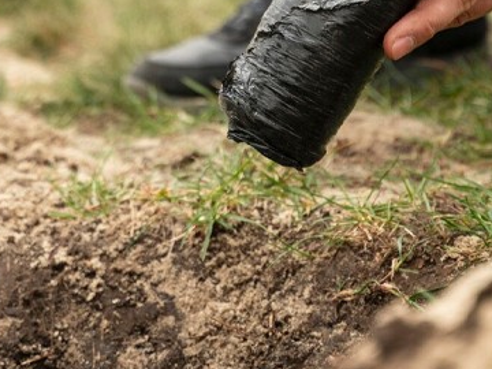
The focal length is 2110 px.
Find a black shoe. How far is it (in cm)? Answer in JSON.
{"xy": [238, 33], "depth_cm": 161.2}
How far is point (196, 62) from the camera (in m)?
1.590
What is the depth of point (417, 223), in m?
1.242
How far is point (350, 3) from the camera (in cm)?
110.4
